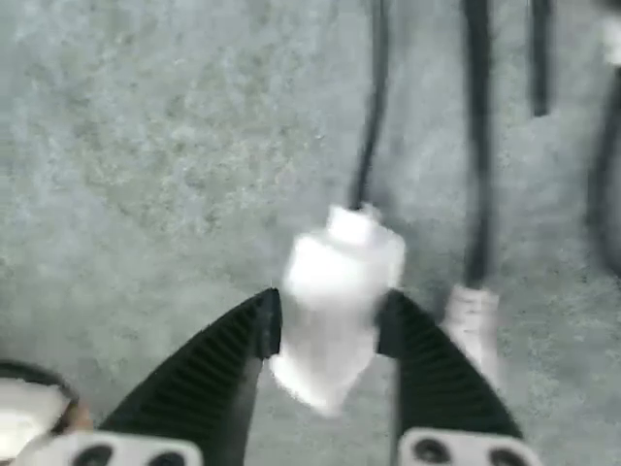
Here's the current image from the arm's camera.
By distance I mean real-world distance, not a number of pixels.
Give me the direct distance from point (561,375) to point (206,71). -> about 14.4 cm
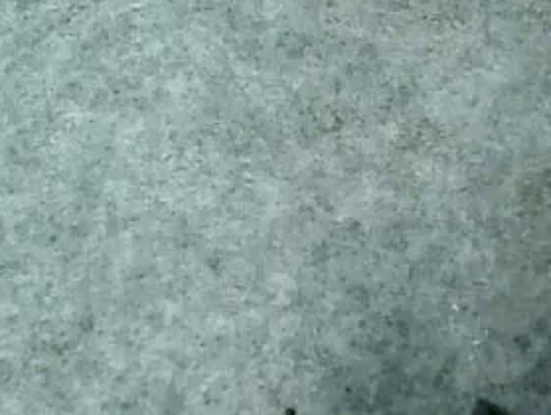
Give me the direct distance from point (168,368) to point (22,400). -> about 2.8 cm
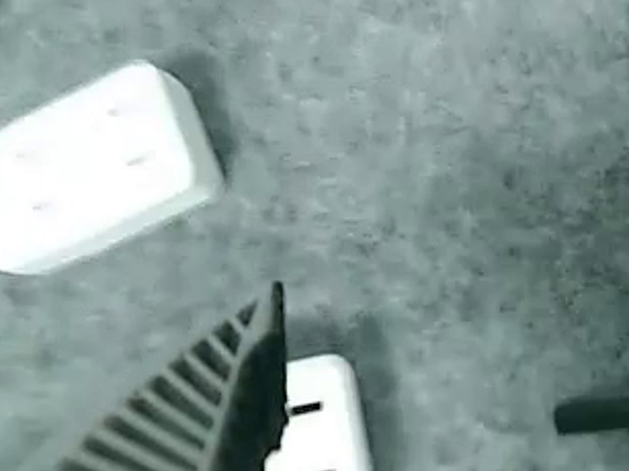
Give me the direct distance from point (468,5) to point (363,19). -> about 2.3 cm
